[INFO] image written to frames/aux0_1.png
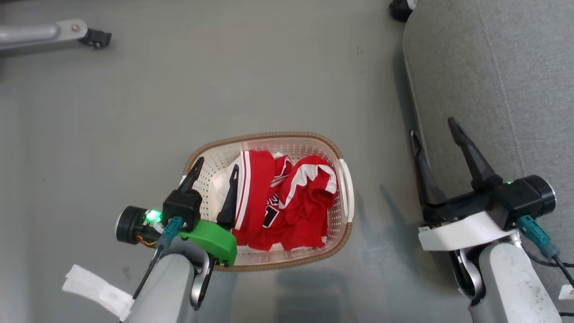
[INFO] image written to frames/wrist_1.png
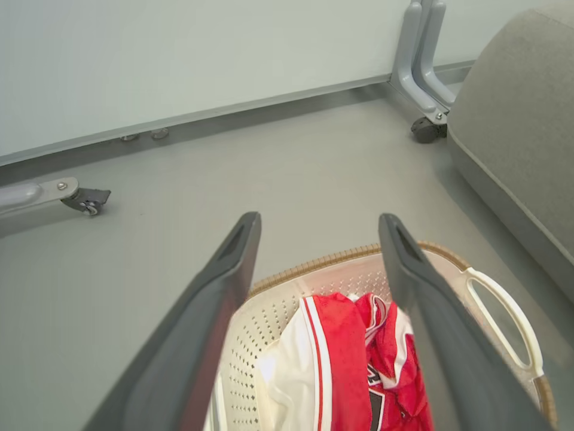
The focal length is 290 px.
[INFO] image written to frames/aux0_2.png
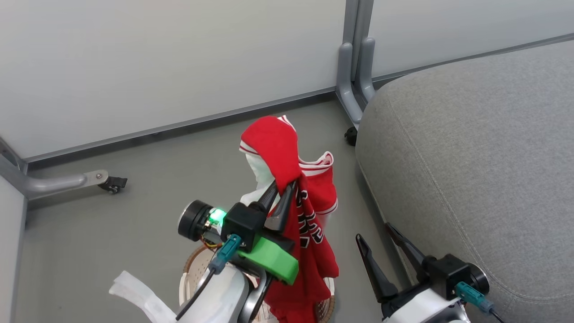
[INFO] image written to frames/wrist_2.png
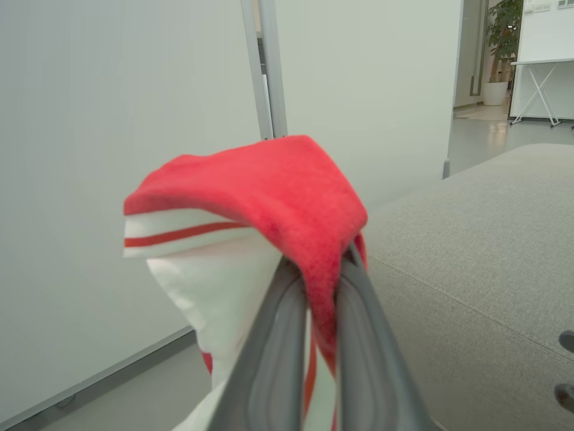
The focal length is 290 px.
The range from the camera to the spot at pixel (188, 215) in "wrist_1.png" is 56.0 cm.
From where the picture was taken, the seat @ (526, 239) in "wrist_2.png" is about 43.4 cm away.
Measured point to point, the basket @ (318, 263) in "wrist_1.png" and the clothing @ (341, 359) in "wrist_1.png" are 10.7 cm apart.
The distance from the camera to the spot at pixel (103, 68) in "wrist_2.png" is 53.2 cm.
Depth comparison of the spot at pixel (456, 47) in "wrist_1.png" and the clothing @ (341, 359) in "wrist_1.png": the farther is the spot at pixel (456, 47) in "wrist_1.png".
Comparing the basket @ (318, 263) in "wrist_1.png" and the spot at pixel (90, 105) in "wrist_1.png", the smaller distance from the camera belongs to the basket @ (318, 263) in "wrist_1.png".
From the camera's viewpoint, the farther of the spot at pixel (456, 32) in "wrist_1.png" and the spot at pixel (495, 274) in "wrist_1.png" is the spot at pixel (456, 32) in "wrist_1.png".
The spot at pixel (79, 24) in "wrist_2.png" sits 49.4 cm from the camera.
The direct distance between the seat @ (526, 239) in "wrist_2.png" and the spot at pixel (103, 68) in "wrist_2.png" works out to 77.8 cm.
